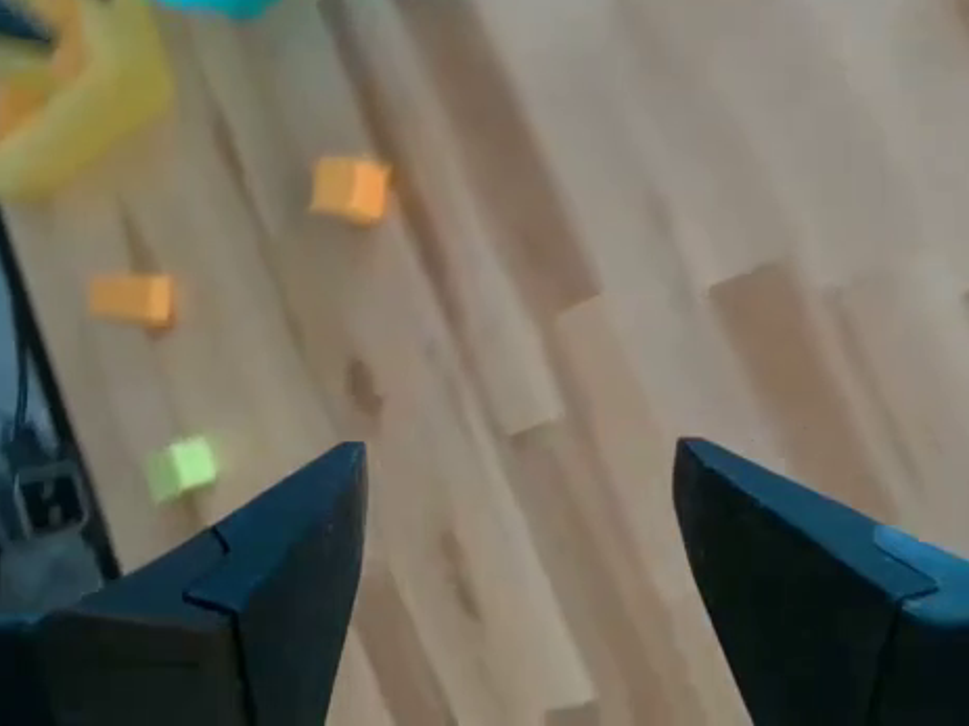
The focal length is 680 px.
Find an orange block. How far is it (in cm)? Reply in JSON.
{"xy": [350, 178], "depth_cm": 36.5}
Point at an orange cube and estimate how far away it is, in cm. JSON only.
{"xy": [11, 101], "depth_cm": 48.1}
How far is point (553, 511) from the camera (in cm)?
36.0
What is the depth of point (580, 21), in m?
0.34
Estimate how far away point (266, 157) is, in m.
0.42
